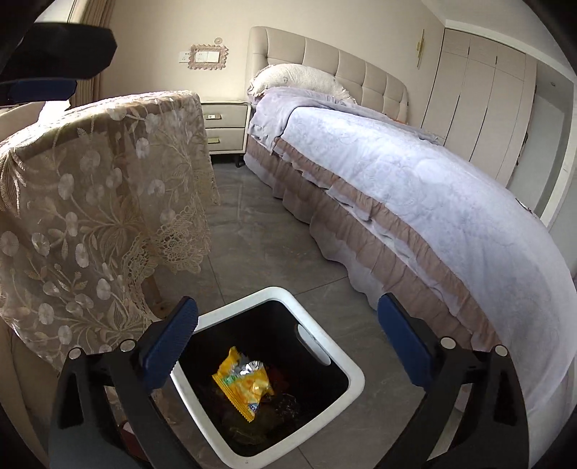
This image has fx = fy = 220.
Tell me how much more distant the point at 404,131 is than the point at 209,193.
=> 82.2 cm
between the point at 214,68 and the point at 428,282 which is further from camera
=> The point at 214,68
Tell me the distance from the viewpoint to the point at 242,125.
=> 126.4 cm
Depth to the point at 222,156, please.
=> 144.7 cm
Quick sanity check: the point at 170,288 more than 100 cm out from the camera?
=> Nope
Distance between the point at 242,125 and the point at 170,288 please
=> 108.5 cm
